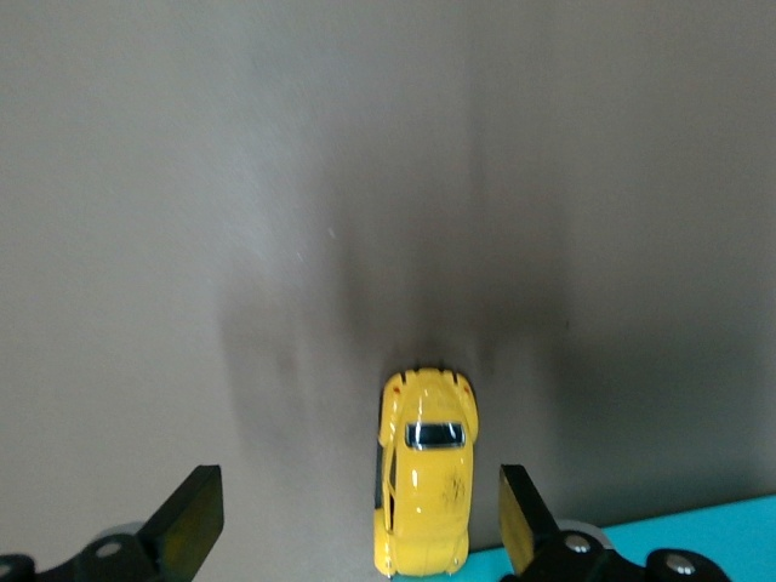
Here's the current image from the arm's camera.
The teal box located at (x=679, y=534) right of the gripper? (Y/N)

Y.

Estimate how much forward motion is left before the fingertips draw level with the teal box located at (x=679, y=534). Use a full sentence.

The approach-axis offset between the TCP and the teal box located at (x=679, y=534) is 7.8cm.

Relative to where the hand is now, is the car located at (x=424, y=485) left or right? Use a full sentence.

To center on the car located at (x=424, y=485), the arm must translate right.

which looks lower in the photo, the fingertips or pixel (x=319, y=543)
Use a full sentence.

Pixel (x=319, y=543) is lower in the photo.

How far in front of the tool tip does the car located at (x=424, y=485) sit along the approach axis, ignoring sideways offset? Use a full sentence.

Measured along the approach axis, the fingertips are short of the car located at (x=424, y=485) by 4.3cm.

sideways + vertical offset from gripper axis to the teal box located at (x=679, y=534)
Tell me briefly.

You'd move 16.3cm right and 7.1cm down.

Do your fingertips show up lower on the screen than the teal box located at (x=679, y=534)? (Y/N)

N.

